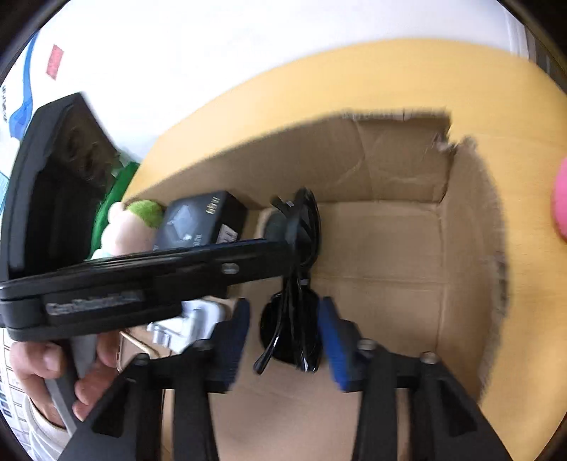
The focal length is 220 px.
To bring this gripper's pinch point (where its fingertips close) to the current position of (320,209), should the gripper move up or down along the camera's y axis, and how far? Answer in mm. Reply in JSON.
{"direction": "up", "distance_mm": 69}

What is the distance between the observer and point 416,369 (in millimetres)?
65

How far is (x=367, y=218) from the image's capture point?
0.164 m

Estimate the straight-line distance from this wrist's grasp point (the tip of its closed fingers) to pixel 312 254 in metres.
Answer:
0.048

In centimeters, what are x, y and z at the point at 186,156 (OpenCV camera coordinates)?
(-21.9, -20.2, 43.0)

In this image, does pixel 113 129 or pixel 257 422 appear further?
pixel 113 129

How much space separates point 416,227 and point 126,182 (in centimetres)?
125.3

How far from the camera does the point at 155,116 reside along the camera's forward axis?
2.054ft

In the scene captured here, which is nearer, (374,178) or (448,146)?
(448,146)

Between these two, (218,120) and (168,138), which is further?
(168,138)

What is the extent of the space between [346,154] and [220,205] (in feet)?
0.391

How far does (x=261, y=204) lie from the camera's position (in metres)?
0.227

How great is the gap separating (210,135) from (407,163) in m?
0.420

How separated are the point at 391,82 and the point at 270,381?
396 mm

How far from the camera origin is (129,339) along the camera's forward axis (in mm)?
250

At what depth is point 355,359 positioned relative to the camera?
7.4cm

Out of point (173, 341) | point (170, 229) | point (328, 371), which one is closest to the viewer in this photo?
point (328, 371)

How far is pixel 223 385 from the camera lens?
0.065 metres

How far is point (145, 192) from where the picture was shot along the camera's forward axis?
248mm

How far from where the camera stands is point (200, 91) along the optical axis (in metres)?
0.536

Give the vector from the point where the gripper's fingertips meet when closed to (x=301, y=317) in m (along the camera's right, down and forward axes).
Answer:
(0.010, 0.008, 0.002)

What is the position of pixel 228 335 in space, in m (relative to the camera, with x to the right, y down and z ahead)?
(-0.024, 0.039, 0.088)

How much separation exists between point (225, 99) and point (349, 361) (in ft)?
2.157

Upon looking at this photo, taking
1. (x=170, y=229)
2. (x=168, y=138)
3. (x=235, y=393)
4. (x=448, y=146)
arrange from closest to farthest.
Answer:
(x=448, y=146)
(x=235, y=393)
(x=170, y=229)
(x=168, y=138)

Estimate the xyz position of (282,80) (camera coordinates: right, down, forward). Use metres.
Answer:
(-0.004, -0.365, 0.382)

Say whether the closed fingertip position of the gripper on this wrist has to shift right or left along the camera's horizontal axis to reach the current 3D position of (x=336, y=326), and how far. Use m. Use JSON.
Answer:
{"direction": "right", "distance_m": 0.022}

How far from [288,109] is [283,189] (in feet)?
0.649
